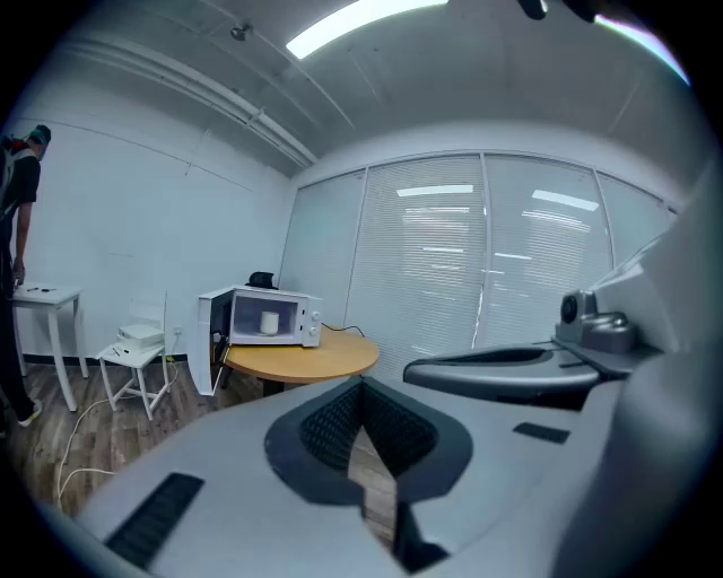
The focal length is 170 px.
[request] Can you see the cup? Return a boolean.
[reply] True
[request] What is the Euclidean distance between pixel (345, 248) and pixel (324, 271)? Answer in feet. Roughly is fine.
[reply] 1 ft.
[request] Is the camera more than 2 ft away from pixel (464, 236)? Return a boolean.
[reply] True
